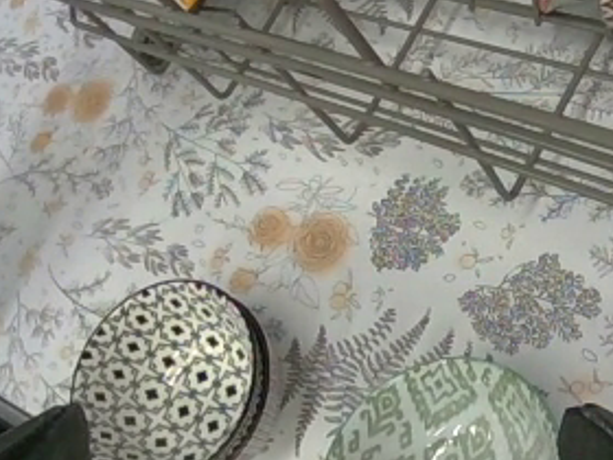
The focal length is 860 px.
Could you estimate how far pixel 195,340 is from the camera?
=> 18 in
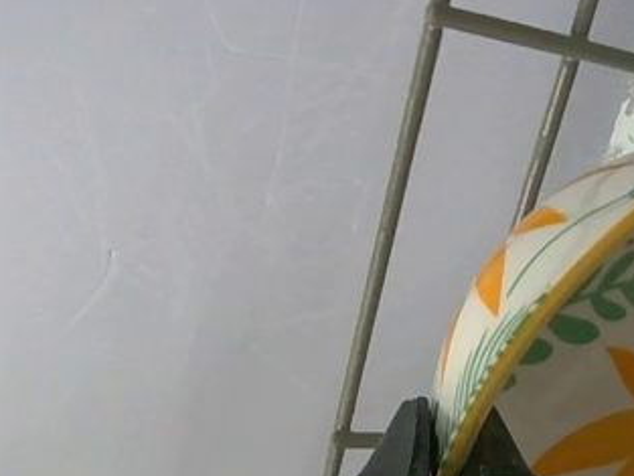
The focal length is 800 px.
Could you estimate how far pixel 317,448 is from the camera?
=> 26 in
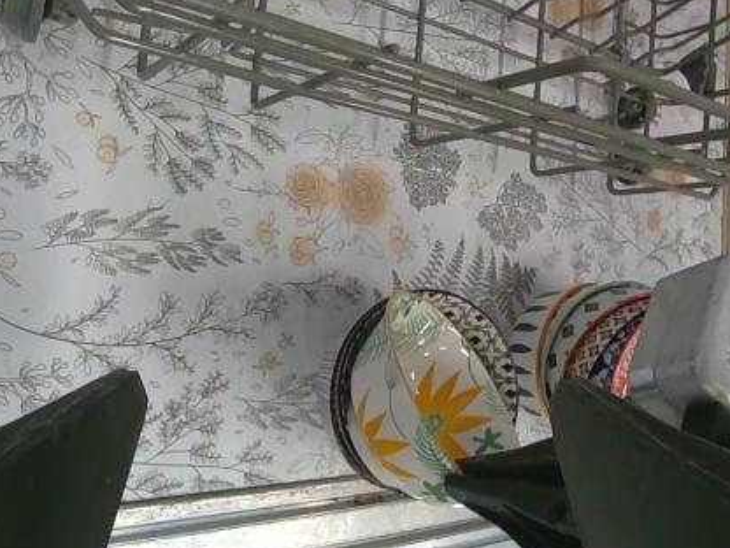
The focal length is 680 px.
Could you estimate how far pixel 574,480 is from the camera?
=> 4 in
